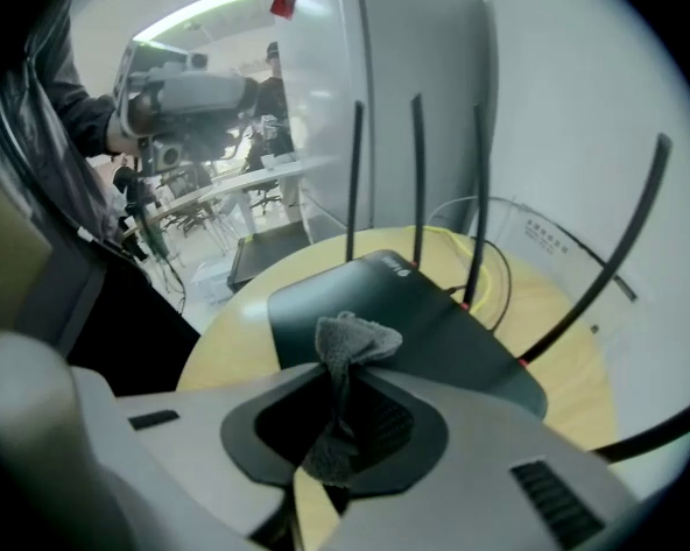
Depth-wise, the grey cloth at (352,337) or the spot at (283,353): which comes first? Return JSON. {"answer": "grey cloth at (352,337)"}
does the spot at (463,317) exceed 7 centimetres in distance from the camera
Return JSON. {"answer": true}
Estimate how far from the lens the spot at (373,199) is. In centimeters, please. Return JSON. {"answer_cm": 40.2}
